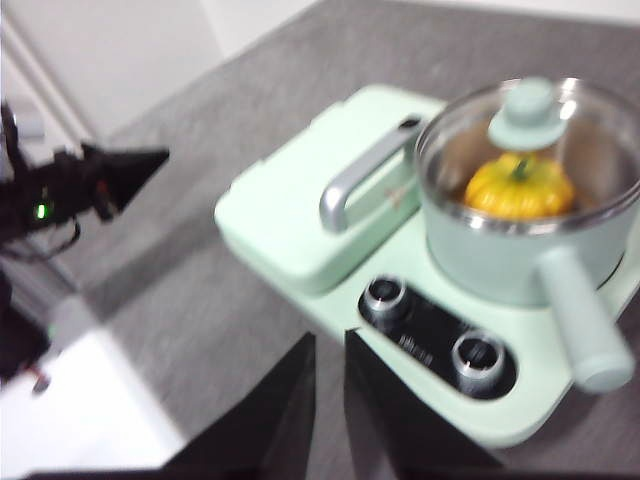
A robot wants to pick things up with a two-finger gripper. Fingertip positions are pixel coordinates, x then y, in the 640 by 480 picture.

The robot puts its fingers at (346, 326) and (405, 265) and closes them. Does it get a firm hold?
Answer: No

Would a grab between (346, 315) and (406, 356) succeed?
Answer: No

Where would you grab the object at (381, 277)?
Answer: [[379, 270], [398, 335]]

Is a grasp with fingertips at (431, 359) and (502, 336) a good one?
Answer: No

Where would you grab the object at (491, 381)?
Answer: [[439, 360], [522, 366]]

